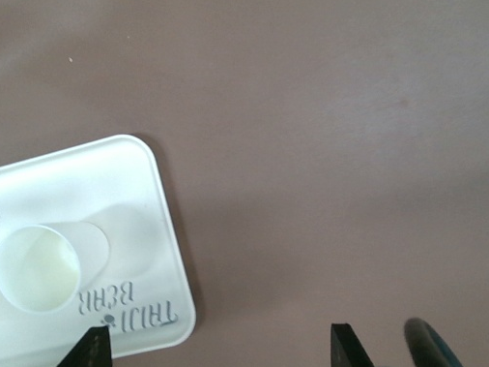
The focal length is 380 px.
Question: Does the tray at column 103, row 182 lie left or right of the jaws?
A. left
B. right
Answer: A

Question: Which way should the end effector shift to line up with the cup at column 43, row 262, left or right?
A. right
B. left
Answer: B

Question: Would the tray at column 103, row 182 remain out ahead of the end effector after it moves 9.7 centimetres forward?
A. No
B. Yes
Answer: B

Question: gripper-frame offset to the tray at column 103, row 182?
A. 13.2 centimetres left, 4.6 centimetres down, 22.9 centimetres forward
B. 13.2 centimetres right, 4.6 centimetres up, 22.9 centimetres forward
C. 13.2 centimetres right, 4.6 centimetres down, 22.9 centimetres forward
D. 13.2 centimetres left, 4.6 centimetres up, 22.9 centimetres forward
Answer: D

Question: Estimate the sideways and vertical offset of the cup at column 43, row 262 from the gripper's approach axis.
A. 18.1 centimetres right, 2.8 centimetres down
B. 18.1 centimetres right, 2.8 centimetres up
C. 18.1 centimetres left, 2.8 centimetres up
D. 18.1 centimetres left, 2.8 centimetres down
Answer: D

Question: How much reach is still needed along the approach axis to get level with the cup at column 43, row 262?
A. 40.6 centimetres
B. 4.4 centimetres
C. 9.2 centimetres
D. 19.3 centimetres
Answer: D

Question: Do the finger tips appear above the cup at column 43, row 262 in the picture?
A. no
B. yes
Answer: A

